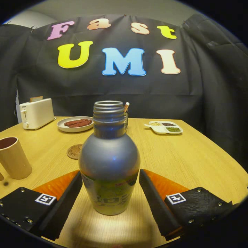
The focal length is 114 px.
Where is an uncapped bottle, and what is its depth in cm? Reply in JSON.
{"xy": [109, 161], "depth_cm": 8.8}
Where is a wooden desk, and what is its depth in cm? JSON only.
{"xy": [193, 161], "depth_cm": 24.0}
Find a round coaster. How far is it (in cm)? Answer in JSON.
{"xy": [73, 151], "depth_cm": 30.9}
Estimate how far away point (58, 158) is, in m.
0.28
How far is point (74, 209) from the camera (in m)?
0.13
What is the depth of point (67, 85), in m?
0.78
